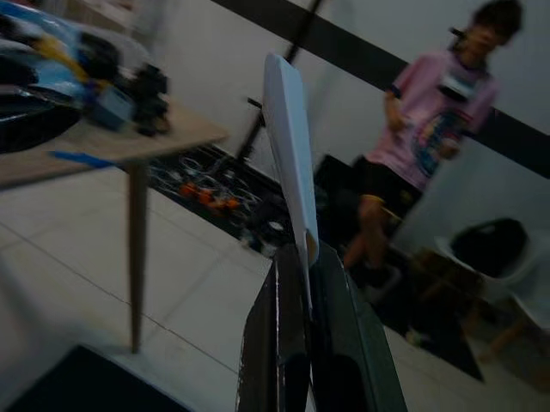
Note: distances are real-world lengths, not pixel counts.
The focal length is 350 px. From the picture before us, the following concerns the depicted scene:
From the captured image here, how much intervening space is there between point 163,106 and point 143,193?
0.22 m

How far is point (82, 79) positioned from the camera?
1.571 feet

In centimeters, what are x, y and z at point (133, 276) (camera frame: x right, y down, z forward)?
(-33.6, 17.8, 82.6)

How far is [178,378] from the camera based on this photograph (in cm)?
100.1

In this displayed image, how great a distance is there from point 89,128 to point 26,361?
0.74 m

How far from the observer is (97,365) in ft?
3.06

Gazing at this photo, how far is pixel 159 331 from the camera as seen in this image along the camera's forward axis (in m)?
1.12

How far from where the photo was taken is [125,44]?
641 mm

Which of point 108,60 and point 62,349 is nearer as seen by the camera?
point 108,60

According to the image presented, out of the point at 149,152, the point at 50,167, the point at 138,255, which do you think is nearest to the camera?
the point at 50,167

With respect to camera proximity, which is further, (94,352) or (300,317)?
(94,352)

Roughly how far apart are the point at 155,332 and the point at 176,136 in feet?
2.52

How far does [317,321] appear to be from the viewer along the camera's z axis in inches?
2.86

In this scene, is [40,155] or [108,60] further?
[108,60]

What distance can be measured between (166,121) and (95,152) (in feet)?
0.68

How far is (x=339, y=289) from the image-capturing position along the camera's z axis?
0.266 ft

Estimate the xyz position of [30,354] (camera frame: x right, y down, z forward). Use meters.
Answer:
(-0.621, 0.389, 0.886)

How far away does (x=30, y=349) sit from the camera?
89.6cm

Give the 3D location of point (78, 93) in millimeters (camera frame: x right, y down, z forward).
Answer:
(-263, -145, 465)

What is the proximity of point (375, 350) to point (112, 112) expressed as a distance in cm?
51.6

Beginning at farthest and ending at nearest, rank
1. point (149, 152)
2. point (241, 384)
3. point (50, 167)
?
point (149, 152) → point (50, 167) → point (241, 384)

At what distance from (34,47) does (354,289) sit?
510 millimetres

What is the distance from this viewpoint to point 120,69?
56.6 cm
